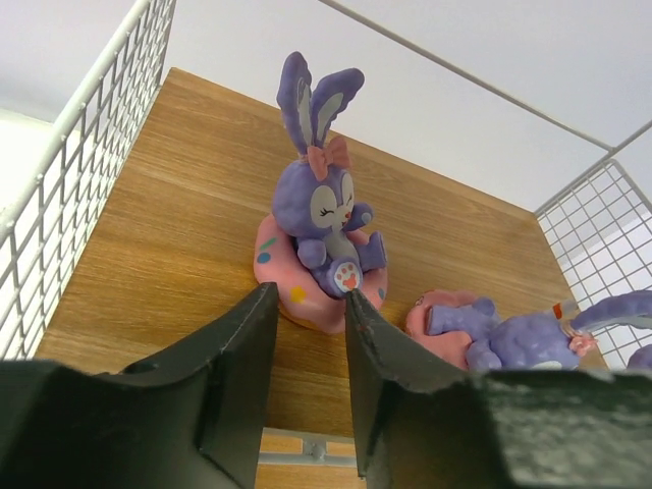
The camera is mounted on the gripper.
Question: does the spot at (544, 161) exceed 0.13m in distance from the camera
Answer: Yes.

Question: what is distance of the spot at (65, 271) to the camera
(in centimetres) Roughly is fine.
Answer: Looks like 13cm.

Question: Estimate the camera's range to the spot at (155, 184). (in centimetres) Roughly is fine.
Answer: 17cm.

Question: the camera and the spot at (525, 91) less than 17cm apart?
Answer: No.

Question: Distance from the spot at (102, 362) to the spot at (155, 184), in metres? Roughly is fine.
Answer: About 0.08m, straight-line.

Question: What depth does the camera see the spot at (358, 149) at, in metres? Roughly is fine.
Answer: About 0.26m from the camera.

